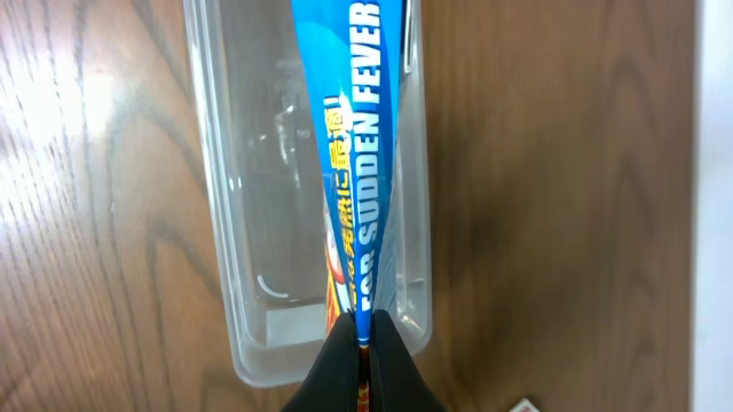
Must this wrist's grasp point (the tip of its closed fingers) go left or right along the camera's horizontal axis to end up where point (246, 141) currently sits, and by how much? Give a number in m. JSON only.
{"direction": "left", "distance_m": 0.095}

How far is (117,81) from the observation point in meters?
0.273

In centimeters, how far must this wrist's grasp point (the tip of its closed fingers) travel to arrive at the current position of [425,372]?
32.1

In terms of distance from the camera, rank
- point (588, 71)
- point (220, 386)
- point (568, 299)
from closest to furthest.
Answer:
1. point (220, 386)
2. point (588, 71)
3. point (568, 299)

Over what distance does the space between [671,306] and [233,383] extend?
51.5 centimetres

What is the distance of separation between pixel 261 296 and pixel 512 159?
27.2 cm

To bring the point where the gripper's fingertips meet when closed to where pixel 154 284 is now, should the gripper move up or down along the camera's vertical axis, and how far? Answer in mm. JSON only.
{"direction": "down", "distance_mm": 30}

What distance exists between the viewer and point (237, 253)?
1.029 ft

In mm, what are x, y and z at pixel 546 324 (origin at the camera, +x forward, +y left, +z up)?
(410, -204, -133)

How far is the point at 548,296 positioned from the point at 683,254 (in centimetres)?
19.6

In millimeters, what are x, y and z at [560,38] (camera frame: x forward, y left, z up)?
(362, -194, 164)

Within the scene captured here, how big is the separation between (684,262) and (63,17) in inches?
26.20

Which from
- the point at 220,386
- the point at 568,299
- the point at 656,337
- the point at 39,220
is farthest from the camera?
the point at 656,337

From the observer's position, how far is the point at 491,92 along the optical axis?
1.156ft

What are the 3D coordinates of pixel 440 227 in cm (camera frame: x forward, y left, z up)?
(35.9, -7.4, -2.2)

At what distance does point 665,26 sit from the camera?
39.2 centimetres

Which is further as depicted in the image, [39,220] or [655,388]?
[655,388]

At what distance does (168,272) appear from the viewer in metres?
0.302

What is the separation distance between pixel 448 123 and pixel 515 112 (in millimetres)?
74

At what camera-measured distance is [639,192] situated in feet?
1.367

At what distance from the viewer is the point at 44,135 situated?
0.876ft

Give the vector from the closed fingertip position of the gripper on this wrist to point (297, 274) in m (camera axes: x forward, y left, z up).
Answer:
(0.234, 0.058, -0.027)

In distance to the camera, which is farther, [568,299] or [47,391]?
[568,299]

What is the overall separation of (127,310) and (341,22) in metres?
0.312

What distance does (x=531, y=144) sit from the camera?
37.2cm

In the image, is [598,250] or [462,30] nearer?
[462,30]

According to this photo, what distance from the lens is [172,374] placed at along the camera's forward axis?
1.034ft
